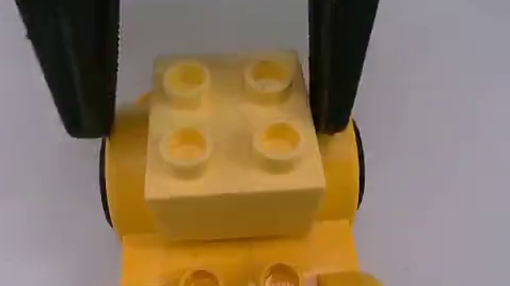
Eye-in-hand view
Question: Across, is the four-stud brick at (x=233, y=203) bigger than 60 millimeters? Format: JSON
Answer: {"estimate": false}

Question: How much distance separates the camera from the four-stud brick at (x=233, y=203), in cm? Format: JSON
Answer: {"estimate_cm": 7.6}

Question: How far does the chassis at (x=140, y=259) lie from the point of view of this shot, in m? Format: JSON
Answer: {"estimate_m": 0.091}

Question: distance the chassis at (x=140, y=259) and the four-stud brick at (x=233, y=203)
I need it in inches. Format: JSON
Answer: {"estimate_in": 1.1}

